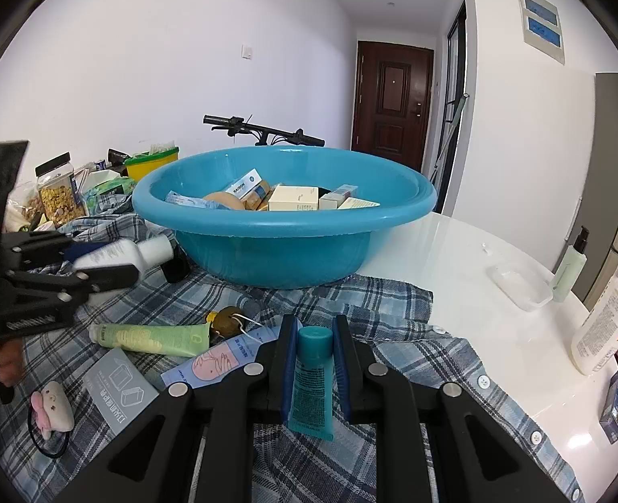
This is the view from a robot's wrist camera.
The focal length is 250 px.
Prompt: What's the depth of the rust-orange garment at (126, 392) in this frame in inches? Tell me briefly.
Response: This photo doesn't show any rust-orange garment.

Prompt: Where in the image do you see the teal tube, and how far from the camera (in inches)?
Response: (312, 387), 4.1 inches

